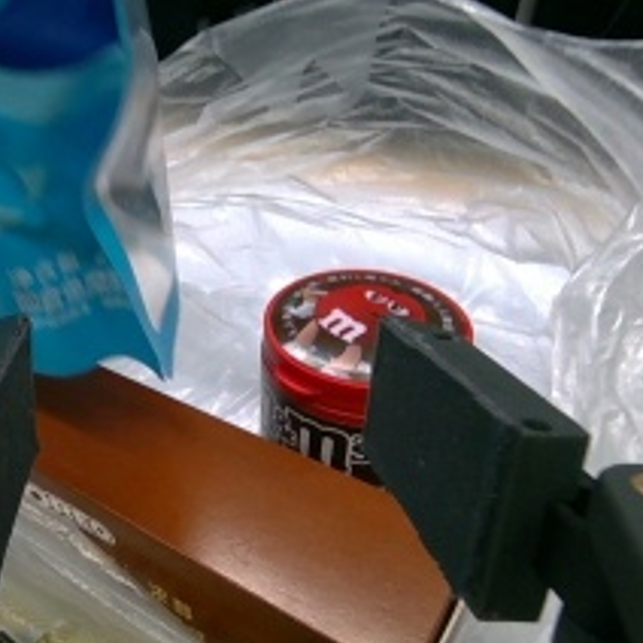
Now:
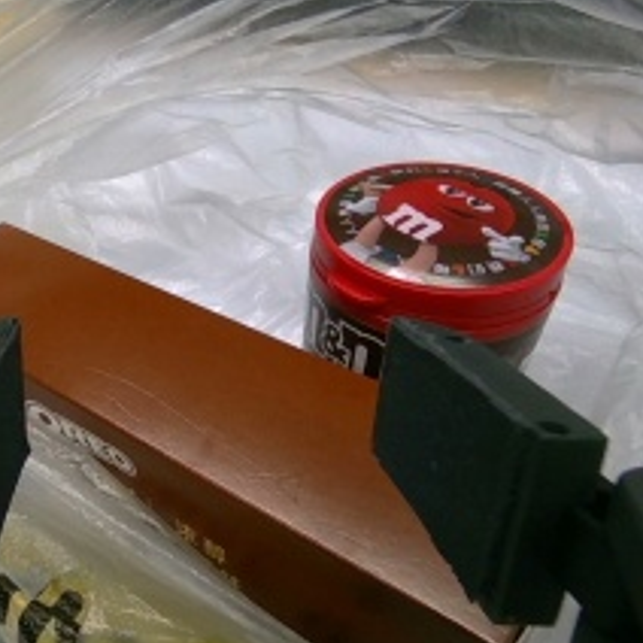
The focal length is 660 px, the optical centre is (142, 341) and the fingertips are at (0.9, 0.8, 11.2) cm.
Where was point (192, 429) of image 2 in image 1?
[161, 503]
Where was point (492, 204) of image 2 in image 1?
[408, 309]
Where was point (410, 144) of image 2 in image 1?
[356, 240]
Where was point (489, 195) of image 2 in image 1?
[406, 300]
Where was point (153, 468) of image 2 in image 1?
[128, 538]
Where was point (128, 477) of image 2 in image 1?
[109, 546]
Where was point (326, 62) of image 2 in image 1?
[276, 174]
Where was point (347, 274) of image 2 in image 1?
[289, 370]
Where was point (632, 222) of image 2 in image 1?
[544, 310]
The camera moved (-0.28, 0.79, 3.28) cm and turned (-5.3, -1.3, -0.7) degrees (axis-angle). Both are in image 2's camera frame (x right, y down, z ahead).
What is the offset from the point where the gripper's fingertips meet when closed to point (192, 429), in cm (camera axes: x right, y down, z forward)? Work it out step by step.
Same point in image 1: (161, 503)
Lens distortion: small
With the camera's turn undone = (161, 503) rotated by (5.3, 1.3, 0.7) degrees = (174, 440)
Shift in x = 174 - 192 = -18 px
Pixels from centre = 174 - 142 = 32 px
Depth = (focal length * move right - pixels from centre * move ahead) / shift = (660 * (-0.28) - 32 * 3.28) / (-18) = (-184.8 - 104.96) / (-18) = -289.76 / (-18) = 16.1 cm
Right of the camera = (x - centre x) * depth / focal length = (192 - 142) * 16.1 / 660 = 1.2 cm
Down from the camera = (y - centre y) * depth / focal length = (429 - 341) * 16.1 / 660 = 2.1 cm
From the fingertips = (right, down, depth) - fingertips = (1.2, 2.1, 16.1) - (0.9, 0.8, 11.2) = (0.3, 1.3, 4.9) cm
Between the fingers? no
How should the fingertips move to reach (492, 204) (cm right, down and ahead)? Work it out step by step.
Same point in image 1: (408, 309)
Lens distortion: small
With the camera's turn undone = (408, 309) rotated by (5.3, 1.3, 0.7) degrees = (429, 250)
Shift in x = 429 - 492 = -63 px
Pixels from centre = 429 - 142 = 287 px
Depth = (focal length * move right - pixels from centre * move ahead) / shift = (660 * (-0.28) - 287 * 3.28) / (-63) = (-184.8 - 941.36) / (-63) = -1126.16 / (-63) = 17.9 cm
Right of the camera = (x - centre x) * depth / focal length = (492 - 142) * 17.9 / 660 = 9.5 cm
Down from the camera = (y - centre y) * depth / focal length = (204 - 341) * 17.9 / 660 = -3.7 cm
From the fingertips = (right, down, depth) - fingertips = (9.5, -3.7, 17.9) - (0.9, 0.8, 11.2) = (8.6, -4.5, 6.7) cm
Between the fingers? no
